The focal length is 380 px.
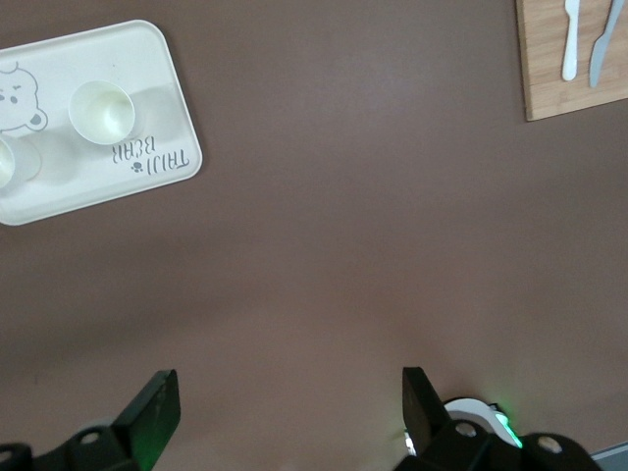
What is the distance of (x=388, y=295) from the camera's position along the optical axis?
0.66 metres

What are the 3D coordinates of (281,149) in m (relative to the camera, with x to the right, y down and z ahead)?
(-0.054, -0.134, 0.583)

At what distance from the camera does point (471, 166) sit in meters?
0.63

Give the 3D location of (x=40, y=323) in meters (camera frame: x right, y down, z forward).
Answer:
(-0.430, 0.135, 0.586)

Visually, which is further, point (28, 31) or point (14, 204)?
point (14, 204)

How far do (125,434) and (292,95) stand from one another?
532 mm

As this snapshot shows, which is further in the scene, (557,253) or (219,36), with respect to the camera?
(557,253)

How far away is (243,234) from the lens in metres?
0.60

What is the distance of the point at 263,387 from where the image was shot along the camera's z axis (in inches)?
26.12

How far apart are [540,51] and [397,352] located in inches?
21.75

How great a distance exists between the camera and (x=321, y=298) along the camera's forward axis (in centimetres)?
64.4

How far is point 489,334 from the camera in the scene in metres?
0.70

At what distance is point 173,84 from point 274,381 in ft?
1.65

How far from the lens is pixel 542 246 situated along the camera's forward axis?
682 millimetres

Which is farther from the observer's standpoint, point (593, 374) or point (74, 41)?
point (593, 374)

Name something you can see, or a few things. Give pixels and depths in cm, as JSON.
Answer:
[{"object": "tray", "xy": [147, 61], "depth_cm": 53.0}]

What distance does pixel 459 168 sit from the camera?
0.63 meters

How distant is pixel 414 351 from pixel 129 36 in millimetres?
676
